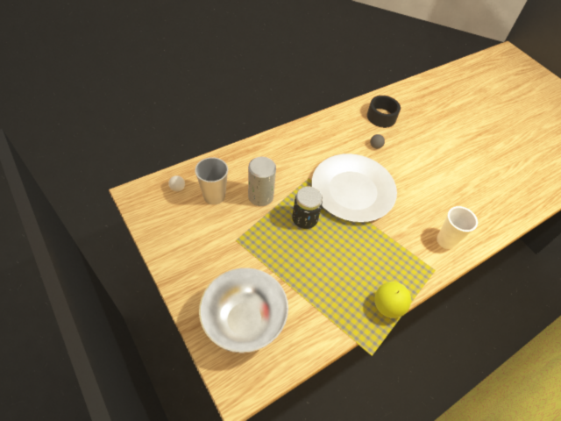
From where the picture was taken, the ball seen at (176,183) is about 1.06m away.
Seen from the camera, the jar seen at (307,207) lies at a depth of 0.97m.
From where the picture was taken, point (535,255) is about 1.89m away.
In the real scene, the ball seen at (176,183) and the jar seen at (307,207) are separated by 0.34m, point to point.
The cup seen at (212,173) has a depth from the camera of 1.06m.
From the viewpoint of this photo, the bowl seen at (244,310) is 0.92m away.
